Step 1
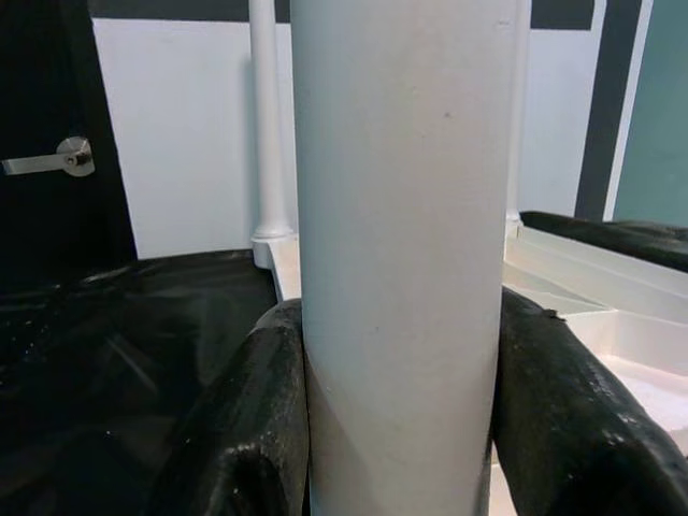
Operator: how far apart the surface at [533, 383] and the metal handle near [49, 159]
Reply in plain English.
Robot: Just about 30.0 in.
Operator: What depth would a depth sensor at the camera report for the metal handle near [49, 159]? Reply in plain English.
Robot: About 25.1 in from the camera.
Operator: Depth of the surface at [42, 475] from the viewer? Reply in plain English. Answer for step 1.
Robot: Estimated at 8.9 in.
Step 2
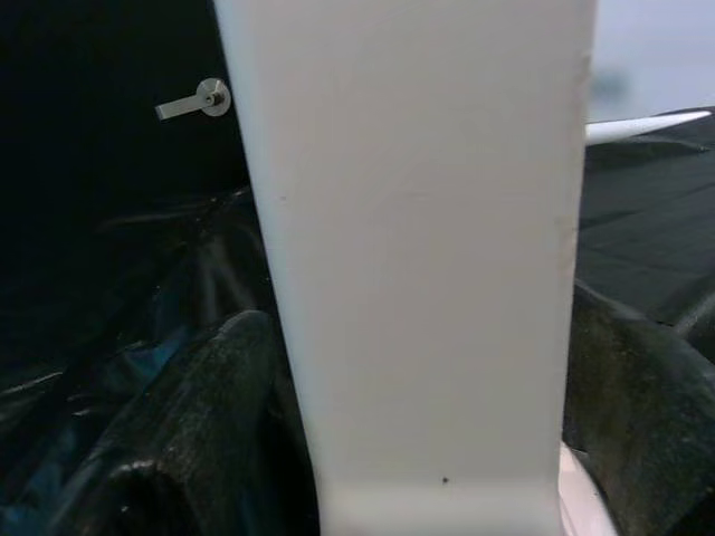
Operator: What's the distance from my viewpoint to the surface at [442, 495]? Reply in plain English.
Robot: 2.8 in or so.
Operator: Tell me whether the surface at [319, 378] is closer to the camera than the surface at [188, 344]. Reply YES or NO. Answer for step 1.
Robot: YES.
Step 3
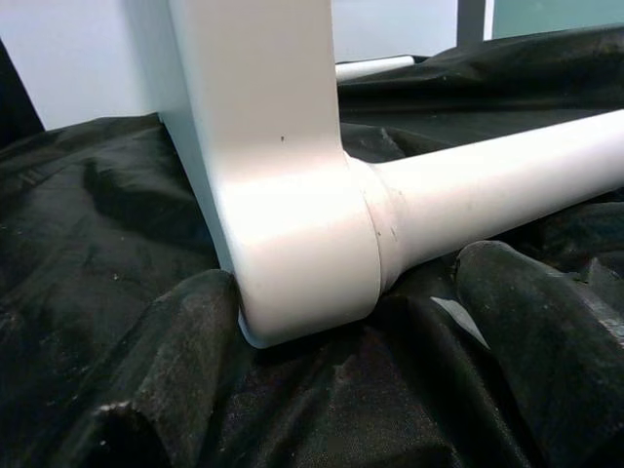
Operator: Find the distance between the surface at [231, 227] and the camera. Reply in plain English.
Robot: 3.6 in or so.
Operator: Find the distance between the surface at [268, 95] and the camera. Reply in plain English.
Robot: Somewhere near 3.6 in.
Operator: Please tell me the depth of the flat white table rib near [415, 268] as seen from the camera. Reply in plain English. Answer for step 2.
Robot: The depth is 2.4 in.
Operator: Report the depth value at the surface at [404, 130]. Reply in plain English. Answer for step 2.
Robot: 2.2 in or so.
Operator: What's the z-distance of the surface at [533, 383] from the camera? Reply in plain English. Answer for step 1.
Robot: I'd estimate 2.6 in.
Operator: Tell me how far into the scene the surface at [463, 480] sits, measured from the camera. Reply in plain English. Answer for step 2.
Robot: Close to 2.8 in.
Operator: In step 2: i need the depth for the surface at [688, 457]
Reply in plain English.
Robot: Roughly 2.3 in from the viewpoint.
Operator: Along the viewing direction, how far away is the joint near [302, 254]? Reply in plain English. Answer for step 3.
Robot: Estimated at 3.7 in.
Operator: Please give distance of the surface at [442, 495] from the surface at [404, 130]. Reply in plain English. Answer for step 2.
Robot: Roughly 2.2 in in a straight line.
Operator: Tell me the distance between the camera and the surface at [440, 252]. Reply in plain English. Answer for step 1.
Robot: The camera is 2.6 in from the surface at [440, 252].
